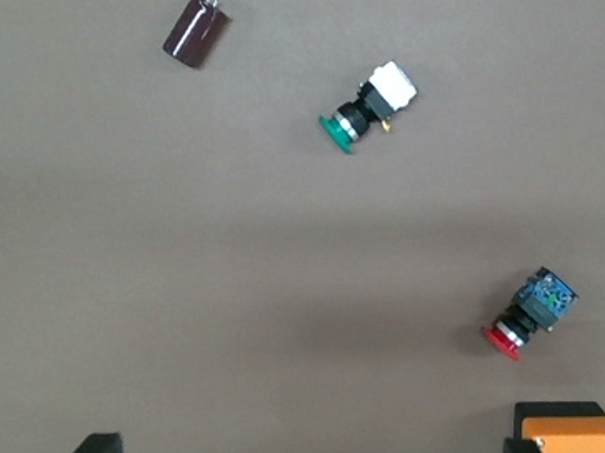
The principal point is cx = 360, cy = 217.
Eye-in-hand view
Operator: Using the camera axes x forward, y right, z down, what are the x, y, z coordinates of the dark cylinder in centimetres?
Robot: (50.8, -13.0, -14.7)
